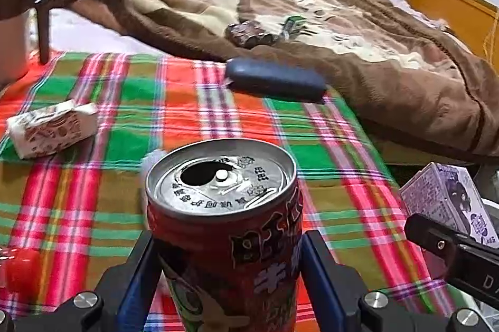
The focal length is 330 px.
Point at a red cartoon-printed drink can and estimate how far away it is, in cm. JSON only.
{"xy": [226, 198], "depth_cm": 9.7}
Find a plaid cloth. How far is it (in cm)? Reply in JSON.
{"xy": [346, 177], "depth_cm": 32.4}
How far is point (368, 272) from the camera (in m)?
0.237
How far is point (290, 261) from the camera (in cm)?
10.5
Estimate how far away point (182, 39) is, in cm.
62.8
